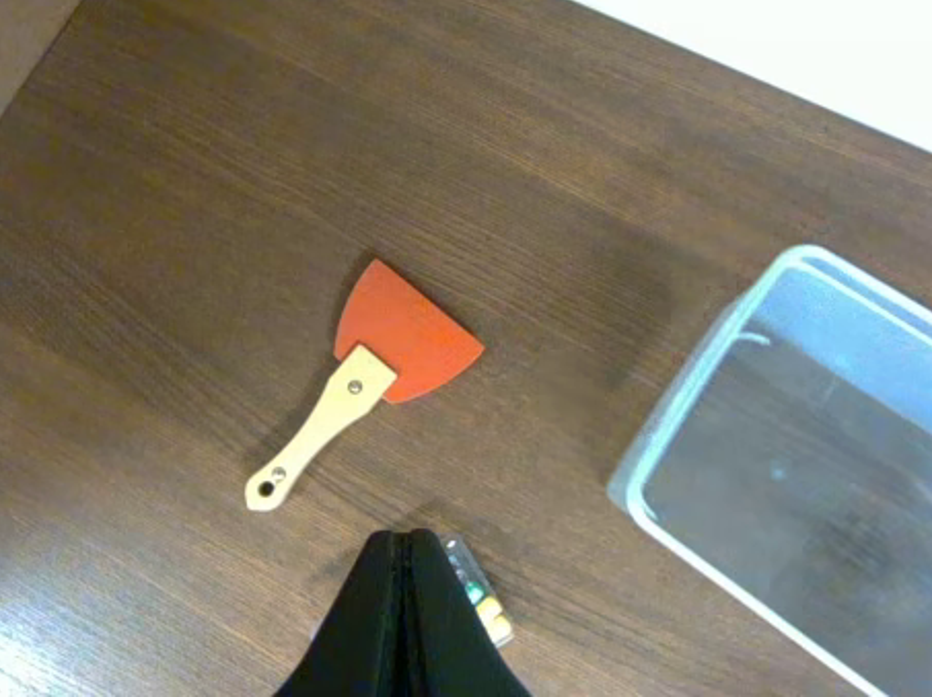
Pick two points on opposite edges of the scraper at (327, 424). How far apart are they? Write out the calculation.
Actual size ≈ 18.1 cm
Edges: (255, 511), (430, 303)
Size in pixels = √((430 − 255)² + (511 − 303)²) = 272 px
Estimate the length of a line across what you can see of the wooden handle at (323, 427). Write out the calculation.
Actual size ≈ 12.6 cm
Edges: (256, 511), (377, 360)
Size in pixels = √((377 − 256)² + (511 − 360)²) = 193 px
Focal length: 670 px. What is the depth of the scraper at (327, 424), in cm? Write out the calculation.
Distance = focal length × actual size / size in pixels = 670 × 18.1 / 272 = 44.6 cm
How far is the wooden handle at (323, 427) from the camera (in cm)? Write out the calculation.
Distance = focal length × actual size / size in pixels = 670 × 12.6 / 193 = 43.7 cm
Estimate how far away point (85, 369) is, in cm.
47.8
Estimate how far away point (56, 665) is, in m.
0.436
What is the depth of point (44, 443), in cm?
46.8
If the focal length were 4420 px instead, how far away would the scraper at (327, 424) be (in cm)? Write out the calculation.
Distance = focal length × actual size / size in pixels = 4420 × 18.1 / 272 = 294.1 cm
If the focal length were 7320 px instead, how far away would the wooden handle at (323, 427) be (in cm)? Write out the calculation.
Distance = focal length × actual size / size in pixels = 7320 × 12.6 / 193 = 477.9 cm
